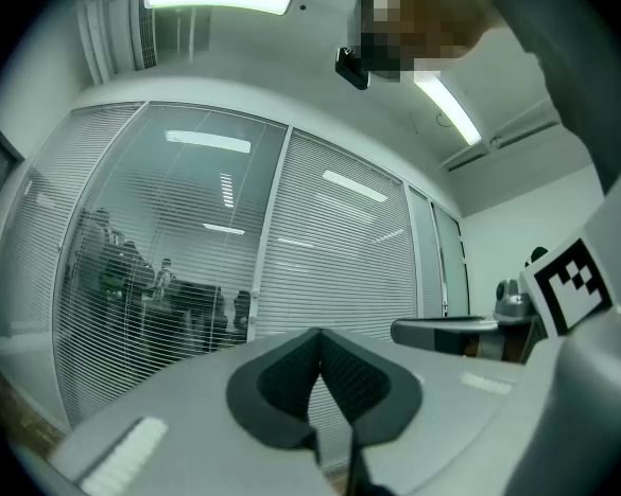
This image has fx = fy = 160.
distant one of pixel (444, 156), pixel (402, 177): pixel (444, 156)
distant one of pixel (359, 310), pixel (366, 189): pixel (366, 189)
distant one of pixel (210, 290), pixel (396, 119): pixel (396, 119)
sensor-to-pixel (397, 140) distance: 132.3cm
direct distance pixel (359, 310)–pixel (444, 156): 257.0cm
